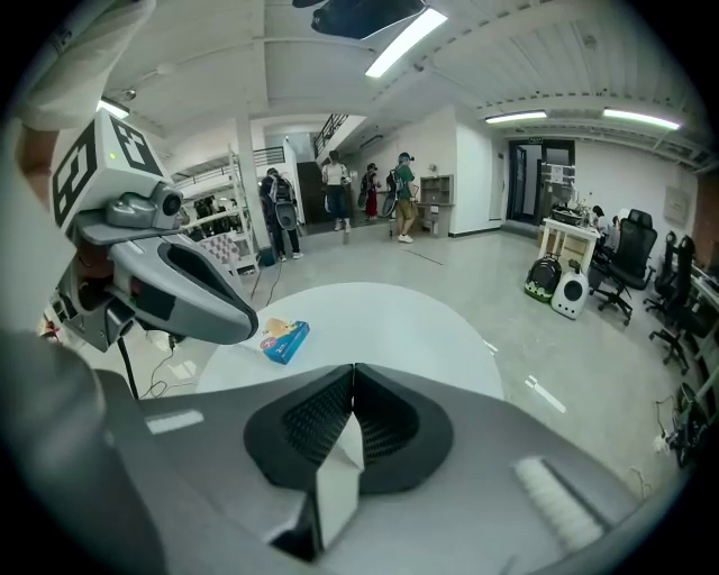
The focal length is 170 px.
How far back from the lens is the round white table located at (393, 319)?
0.331 m from the camera.
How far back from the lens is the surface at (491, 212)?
3.360 m from the camera.
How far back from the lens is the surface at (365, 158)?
4.754 m from the camera.
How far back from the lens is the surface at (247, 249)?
2.491 m from the camera.
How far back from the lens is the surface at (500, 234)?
3.338 m from the camera.
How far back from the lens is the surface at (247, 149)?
1.988 m from the camera.
